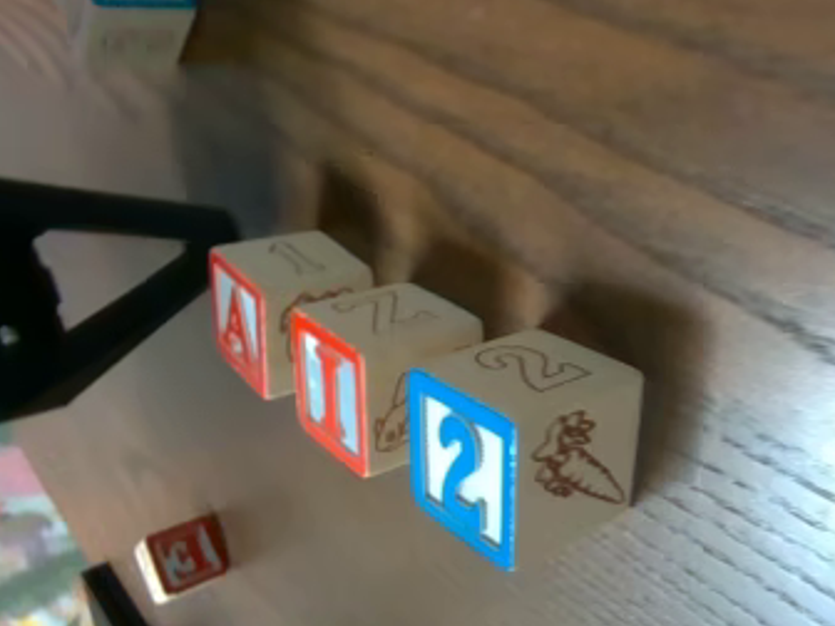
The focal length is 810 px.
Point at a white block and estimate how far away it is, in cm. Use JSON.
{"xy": [127, 3], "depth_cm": 22.2}
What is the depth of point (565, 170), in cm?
14.1
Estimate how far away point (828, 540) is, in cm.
12.2
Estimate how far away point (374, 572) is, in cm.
25.3
